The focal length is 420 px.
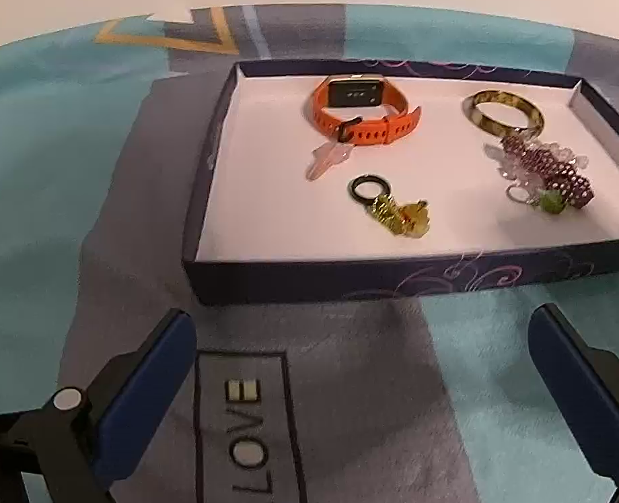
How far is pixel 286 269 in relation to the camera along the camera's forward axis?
0.540ft

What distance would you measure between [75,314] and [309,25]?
301 mm

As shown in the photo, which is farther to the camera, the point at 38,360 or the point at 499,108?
the point at 499,108

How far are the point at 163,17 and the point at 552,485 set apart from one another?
0.432 meters

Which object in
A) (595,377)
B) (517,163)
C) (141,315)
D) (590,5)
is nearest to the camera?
(595,377)

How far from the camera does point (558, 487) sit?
12.4 centimetres

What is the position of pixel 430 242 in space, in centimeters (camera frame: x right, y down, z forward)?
(6.2, -0.4, 20.6)

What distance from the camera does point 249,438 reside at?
14.7 centimetres

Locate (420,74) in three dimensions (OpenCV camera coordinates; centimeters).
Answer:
(8.4, -13.4, 28.6)

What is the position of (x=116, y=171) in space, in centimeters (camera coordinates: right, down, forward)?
(-12.6, -4.7, 24.3)

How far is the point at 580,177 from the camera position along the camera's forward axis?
0.216 metres

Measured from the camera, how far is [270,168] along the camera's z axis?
24.3 centimetres

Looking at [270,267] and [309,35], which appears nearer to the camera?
[270,267]

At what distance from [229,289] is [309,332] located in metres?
0.039

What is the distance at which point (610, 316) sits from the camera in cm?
17.1

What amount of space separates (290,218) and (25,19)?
38.1cm

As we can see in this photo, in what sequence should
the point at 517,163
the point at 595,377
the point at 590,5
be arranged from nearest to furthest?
the point at 595,377 → the point at 517,163 → the point at 590,5

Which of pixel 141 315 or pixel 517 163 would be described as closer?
pixel 141 315

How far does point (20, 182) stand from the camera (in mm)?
238

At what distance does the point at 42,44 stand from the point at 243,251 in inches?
13.25

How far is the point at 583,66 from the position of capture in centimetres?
35.4

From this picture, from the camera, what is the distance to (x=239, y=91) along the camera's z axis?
0.940ft

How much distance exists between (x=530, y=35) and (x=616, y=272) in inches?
11.13
